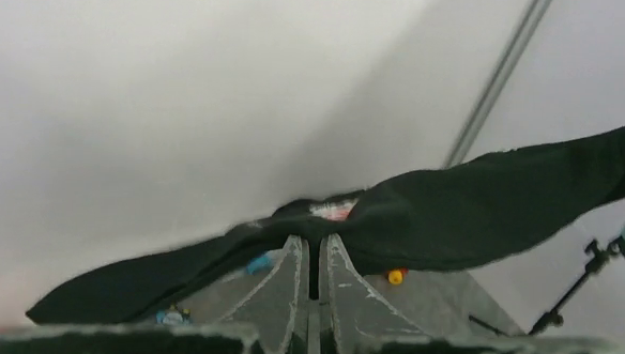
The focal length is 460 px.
- depth at the spot at pixel [110, 134]: 573 millimetres
- camera range gap the spot at pixel [493, 83] over the spot at pixel [41, 262]: 288 millimetres
- the spot at pixel [578, 45] distance to camera: 796 millimetres
- viewer distance to the spot at pixel [606, 51]: 761 millimetres
- the spot at pixel [378, 147] distance from viewpoint: 881 millimetres
- depth to the spot at pixel [538, 79]: 862 millimetres
- the spot at pixel [493, 83]–the spot at pixel [578, 45] distance: 168 millimetres
